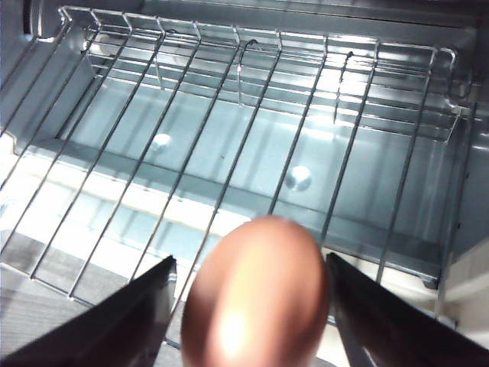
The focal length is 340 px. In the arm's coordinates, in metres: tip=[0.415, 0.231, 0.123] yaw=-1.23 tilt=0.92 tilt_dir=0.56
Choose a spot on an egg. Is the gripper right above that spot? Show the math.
Egg: at (257, 293)
Going straight down, the gripper lands at: (253, 265)
Offset right in the image ≈ 0.005 m
Offset up in the image ≈ -0.013 m
Image right, in the arm's axes = (cos(yaw), sin(yaw)) = (cos(-1.23), sin(-1.23)) = (0.334, -0.942)
Image up, in the arm's axes = (-sin(yaw), cos(yaw)) = (0.942, 0.334)
Move = offset right * image right + offset up * image up = 0.005 * (0.334, -0.942) + (-0.013) * (0.942, 0.334) = (-0.011, -0.009) m
Target = tip + move = (0.415, 0.231) + (-0.011, -0.009) = (0.404, 0.222) m
Distance to move = sqrt((-0.011)^2 + (-0.009)^2) = 0.014 m
Lined up (within 0.02 m)? 0.014 < 0.02, so yes
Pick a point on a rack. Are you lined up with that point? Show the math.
Rack: at (242, 145)
Going straight down, the gripper lands at: (253, 265)
Offset right in the image ≈ -0.022 m
Offset up in the image ≈ 0.094 m
Image right, in the arm's axes = (cos(yaw), sin(yaw)) = (cos(-1.23), sin(-1.23)) = (0.334, -0.942)
Image up, in the arm's axes = (-sin(yaw), cos(yaw)) = (0.942, 0.334)
Move = offset right * image right + offset up * image up = -0.022 * (0.334, -0.942) + 0.094 * (0.942, 0.334) = (0.081, 0.052) m
Target = tip + move = (0.415, 0.231) + (0.081, 0.052) = (0.496, 0.283) m
Distance to move = sqrt(0.081^2 + 0.052^2) = 0.096 m
Lined up (within 0.02 m)? 0.096 >= 0.02, so no
